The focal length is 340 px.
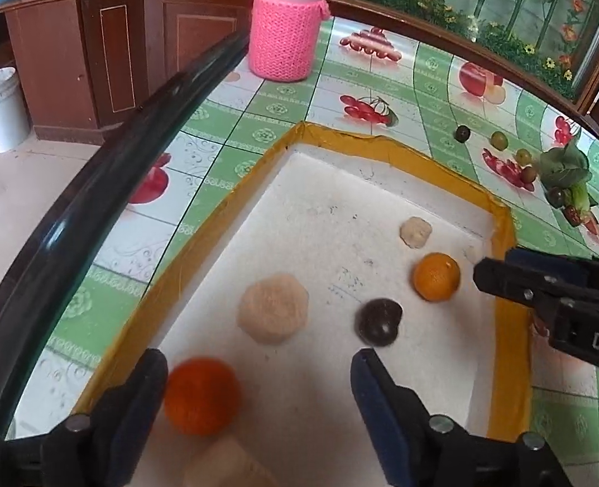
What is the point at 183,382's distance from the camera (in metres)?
0.127

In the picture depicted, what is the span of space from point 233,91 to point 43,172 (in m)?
1.315

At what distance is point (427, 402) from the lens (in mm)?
172

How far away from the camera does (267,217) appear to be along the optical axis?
22.8cm

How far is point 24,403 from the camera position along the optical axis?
0.119 metres

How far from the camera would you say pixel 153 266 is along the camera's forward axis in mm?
190

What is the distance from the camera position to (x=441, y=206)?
0.261 meters

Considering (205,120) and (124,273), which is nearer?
(124,273)

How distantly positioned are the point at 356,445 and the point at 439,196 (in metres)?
0.192

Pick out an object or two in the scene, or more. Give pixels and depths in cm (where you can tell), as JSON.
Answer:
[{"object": "orange", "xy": [200, 397], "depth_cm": 12.5}, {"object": "yellow-rimmed tray", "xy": [506, 305]}]

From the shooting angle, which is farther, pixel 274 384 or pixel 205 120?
pixel 205 120

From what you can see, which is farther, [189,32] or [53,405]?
[189,32]

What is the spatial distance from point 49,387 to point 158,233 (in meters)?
0.116

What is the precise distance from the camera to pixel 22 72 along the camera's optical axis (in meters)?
0.978

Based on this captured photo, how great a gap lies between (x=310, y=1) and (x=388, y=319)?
0.313 m

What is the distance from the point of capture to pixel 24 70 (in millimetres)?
975

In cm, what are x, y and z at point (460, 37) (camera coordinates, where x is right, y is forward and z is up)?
(60.2, 98.0, 74.4)

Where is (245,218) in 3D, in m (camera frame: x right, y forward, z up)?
(-0.035, 0.220, 0.017)
